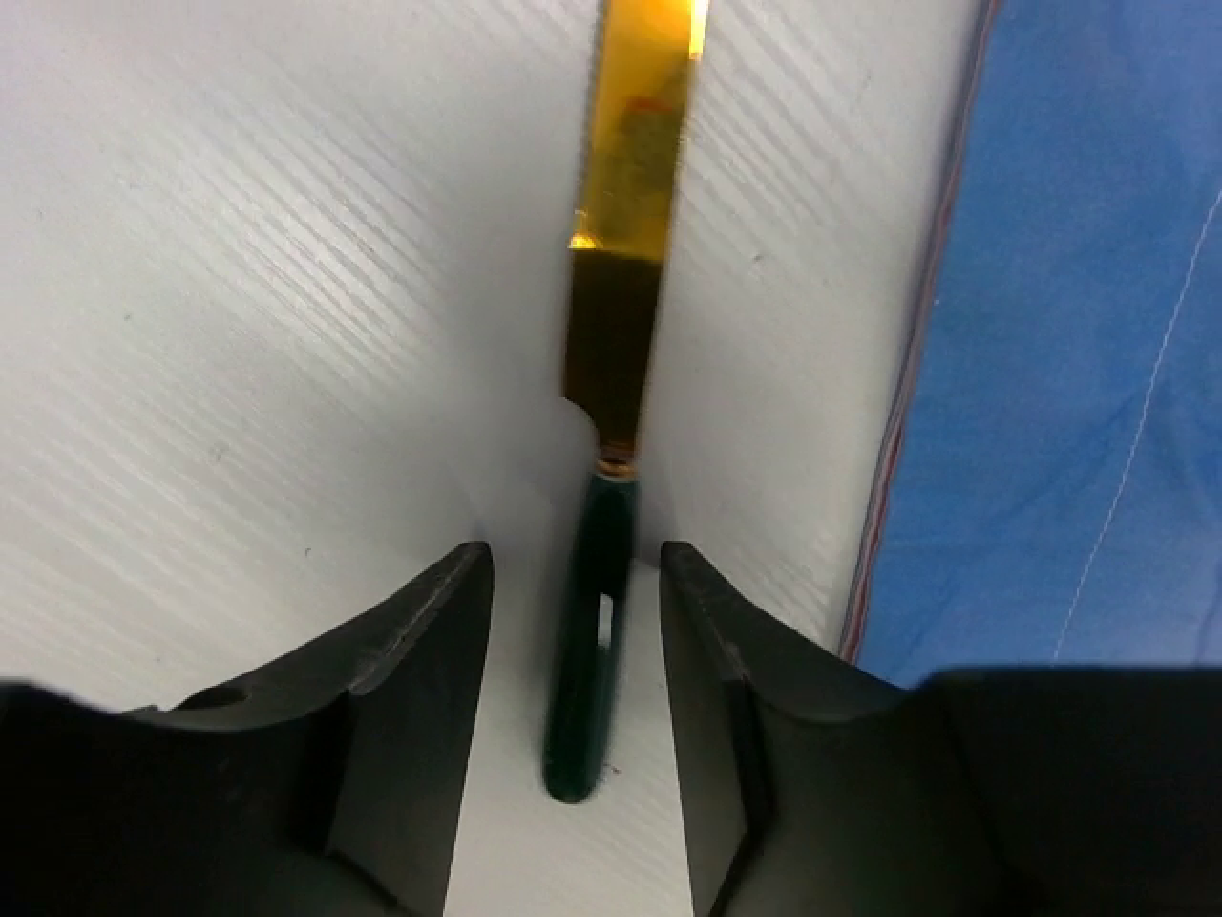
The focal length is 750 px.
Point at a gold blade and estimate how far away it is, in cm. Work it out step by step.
Pixel: (652, 37)
Opposite edges: (574, 223), (667, 237)
Span in pixels = √((667 - 574)² + (237 - 223)²) = 94 px
Actual span ≈ 1.5 cm
Depth = focal length × actual span / span in pixels = 750 × 1.5 / 94 = 12.0 cm
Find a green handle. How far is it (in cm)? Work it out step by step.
Pixel: (592, 616)
Opposite edges: (560, 636), (619, 644)
Span in pixels = √((619 - 560)² + (644 - 636)²) = 60 px
Actual span ≈ 1.2 cm
Depth = focal length × actual span / span in pixels = 750 × 1.2 / 60 = 15.0 cm
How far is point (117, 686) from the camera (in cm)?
15.6
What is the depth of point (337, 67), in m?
0.11
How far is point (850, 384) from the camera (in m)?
0.14
